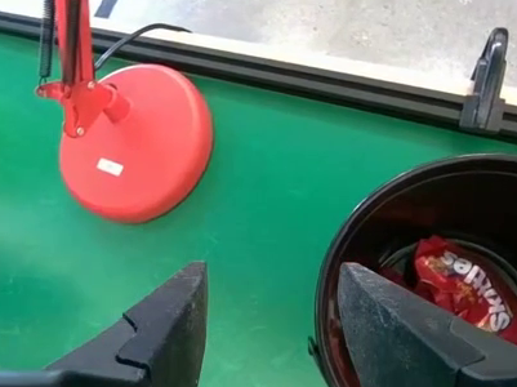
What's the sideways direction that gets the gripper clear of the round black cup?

left

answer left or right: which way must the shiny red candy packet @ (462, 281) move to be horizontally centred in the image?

left

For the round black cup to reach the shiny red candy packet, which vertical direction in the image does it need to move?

down

